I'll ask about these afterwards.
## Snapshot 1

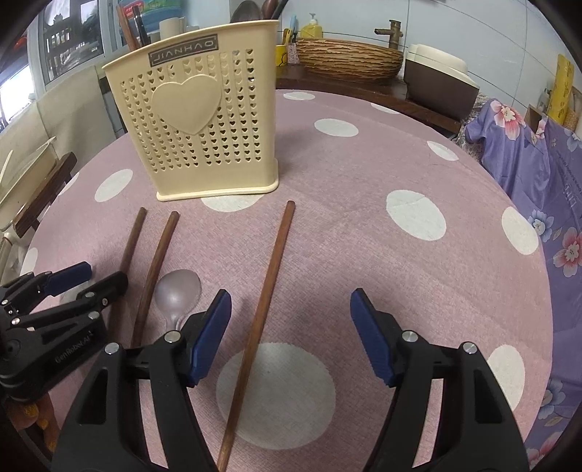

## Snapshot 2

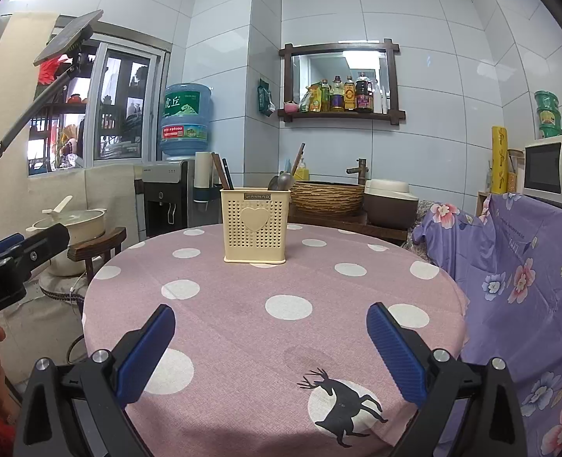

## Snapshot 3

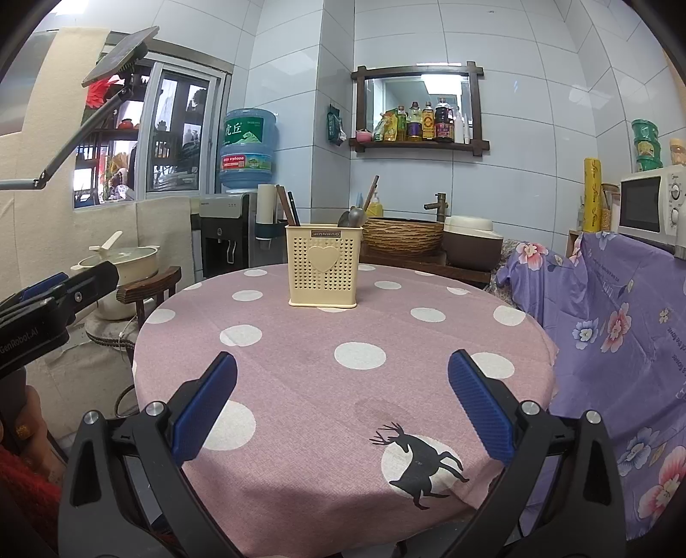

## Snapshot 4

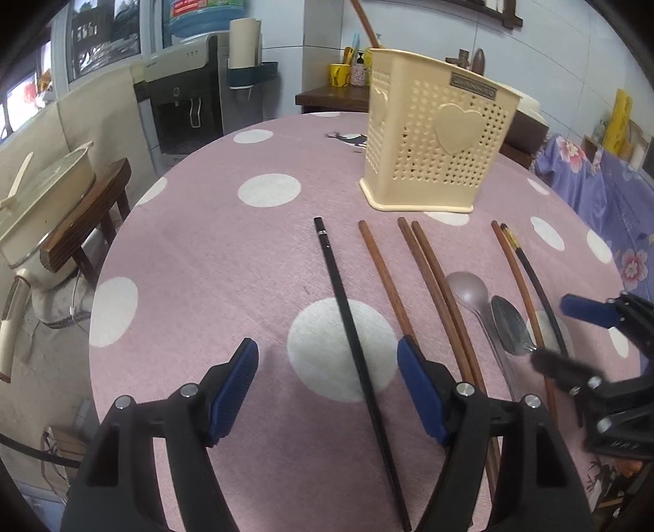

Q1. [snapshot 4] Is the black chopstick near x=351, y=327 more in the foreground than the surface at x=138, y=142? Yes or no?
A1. yes

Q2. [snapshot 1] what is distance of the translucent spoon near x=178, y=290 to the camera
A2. 15 cm

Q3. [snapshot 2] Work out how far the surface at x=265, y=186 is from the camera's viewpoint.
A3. 140 cm

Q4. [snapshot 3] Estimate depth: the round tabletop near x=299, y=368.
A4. 31 cm

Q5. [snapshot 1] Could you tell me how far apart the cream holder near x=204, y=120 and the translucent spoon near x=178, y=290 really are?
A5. 13 cm

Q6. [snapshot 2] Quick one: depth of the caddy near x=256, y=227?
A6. 49 cm

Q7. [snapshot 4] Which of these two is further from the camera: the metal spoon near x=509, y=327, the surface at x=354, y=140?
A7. the surface at x=354, y=140

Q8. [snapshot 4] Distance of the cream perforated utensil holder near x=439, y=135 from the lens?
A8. 18 cm

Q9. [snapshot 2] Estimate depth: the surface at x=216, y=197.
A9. 111 cm

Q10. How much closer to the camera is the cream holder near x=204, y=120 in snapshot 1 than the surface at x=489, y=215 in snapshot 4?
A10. 11 cm

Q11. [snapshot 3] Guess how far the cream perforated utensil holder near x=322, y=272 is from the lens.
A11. 49 cm

